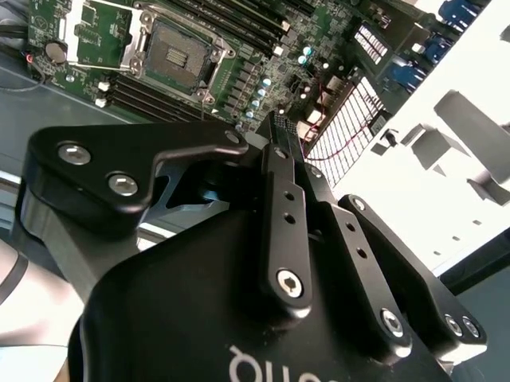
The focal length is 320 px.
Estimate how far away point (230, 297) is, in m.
0.068
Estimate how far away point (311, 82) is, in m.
0.325
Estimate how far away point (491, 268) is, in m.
1.734
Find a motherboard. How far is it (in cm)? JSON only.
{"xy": [233, 61], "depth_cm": 32.0}
